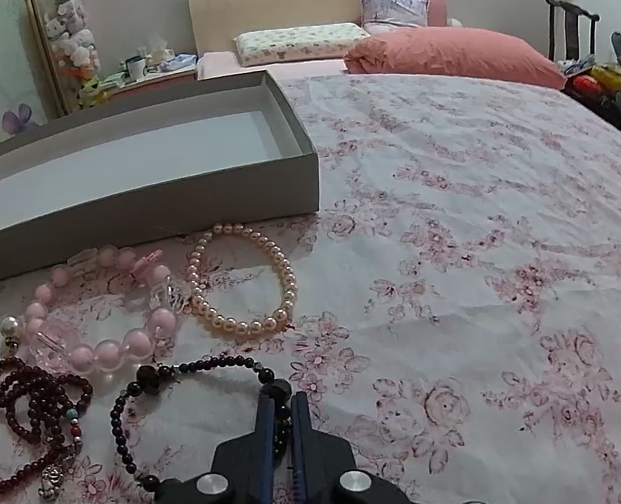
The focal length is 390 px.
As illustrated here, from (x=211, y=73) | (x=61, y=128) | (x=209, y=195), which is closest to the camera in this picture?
(x=209, y=195)

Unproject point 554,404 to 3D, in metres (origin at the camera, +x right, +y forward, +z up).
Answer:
(0.093, 0.118, -0.053)

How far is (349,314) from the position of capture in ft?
0.513

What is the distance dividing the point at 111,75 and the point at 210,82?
6.764 ft

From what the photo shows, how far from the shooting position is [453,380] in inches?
5.11

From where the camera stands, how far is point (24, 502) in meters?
0.090

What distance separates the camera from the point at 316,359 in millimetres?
140

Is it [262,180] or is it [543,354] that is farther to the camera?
[262,180]

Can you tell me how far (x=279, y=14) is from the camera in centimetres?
188.7

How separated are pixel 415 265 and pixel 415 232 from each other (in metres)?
0.025

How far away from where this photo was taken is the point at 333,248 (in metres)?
0.189

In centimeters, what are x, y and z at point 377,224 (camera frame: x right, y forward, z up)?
(3.5, 20.2, 1.5)

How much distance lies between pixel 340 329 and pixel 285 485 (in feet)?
0.213

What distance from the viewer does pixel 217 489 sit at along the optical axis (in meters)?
0.065

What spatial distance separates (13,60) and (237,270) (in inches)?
82.85

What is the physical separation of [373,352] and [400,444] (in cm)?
3.8

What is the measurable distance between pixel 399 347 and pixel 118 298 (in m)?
0.127

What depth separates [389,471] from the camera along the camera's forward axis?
106 millimetres

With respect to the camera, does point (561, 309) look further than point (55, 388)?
Yes

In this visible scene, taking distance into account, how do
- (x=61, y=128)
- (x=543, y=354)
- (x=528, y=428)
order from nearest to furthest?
(x=528, y=428) → (x=543, y=354) → (x=61, y=128)

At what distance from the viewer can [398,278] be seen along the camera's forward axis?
171 millimetres

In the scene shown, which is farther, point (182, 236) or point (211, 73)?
point (211, 73)

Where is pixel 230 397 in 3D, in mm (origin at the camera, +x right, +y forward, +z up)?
(-28, 129, -51)
